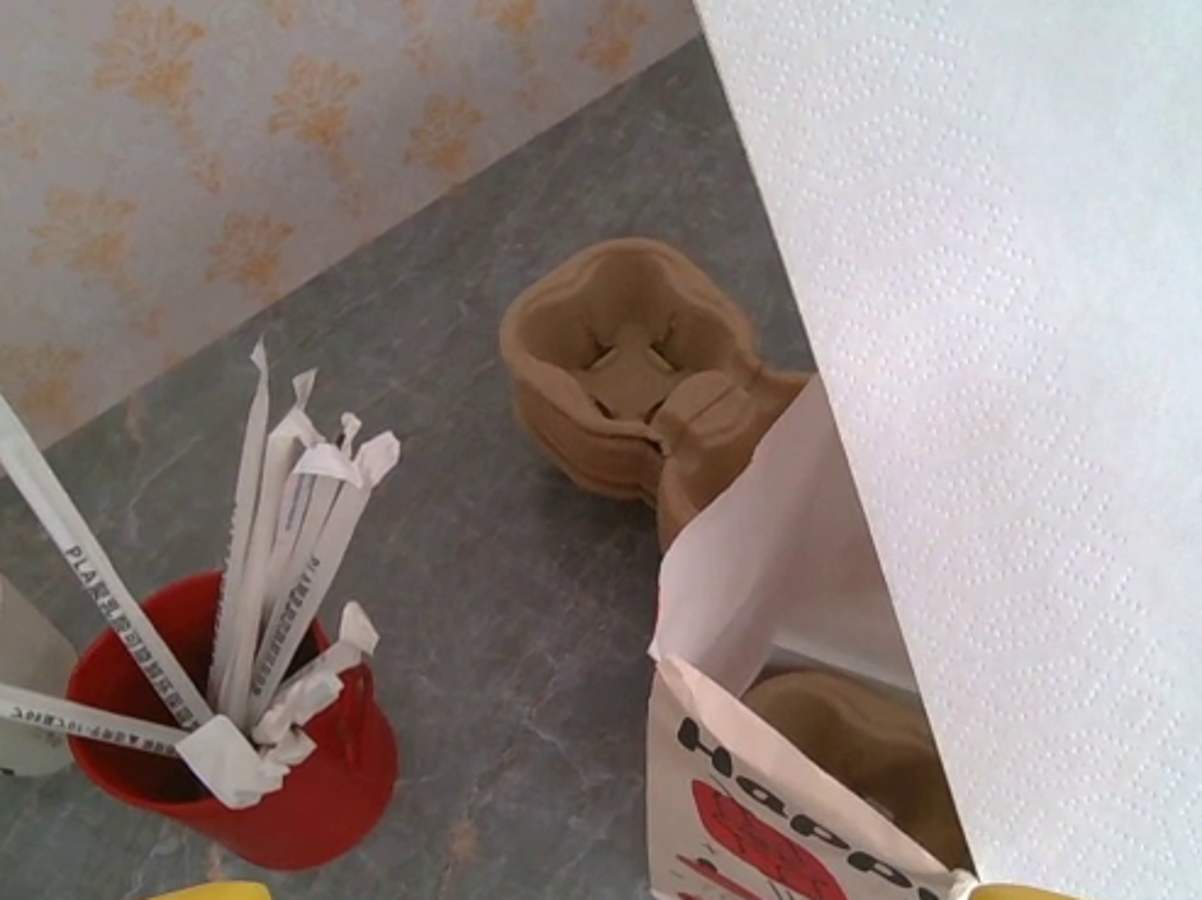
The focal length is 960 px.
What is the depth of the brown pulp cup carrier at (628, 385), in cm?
45.0
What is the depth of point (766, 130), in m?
0.17
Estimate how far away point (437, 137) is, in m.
0.60
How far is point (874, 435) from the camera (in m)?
0.16
